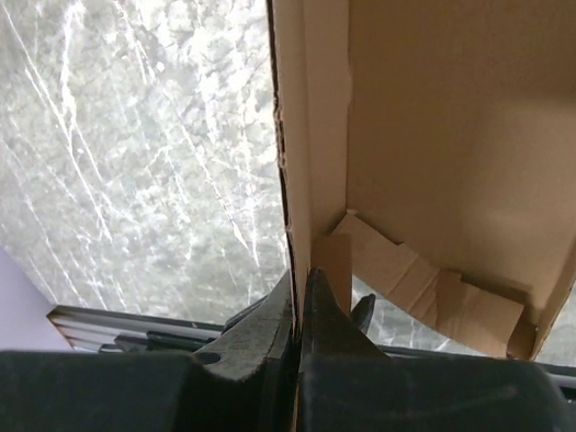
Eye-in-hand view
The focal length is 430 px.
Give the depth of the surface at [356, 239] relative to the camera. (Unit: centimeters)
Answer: 25.7 centimetres
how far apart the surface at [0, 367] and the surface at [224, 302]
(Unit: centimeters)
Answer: 41.0 centimetres
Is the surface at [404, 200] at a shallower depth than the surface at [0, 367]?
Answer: no
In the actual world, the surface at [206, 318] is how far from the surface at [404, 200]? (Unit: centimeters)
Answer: 30.6 centimetres
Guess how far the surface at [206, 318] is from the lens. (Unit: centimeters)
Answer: 47.6 centimetres
